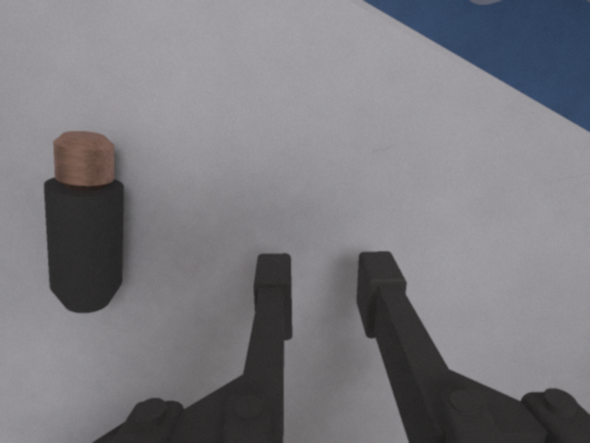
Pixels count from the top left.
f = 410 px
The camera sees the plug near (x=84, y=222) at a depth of 10.9 centimetres.
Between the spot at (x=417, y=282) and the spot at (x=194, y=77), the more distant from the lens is the spot at (x=417, y=282).
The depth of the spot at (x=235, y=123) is 11.9 centimetres.
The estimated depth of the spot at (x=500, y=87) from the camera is 11.7 centimetres.
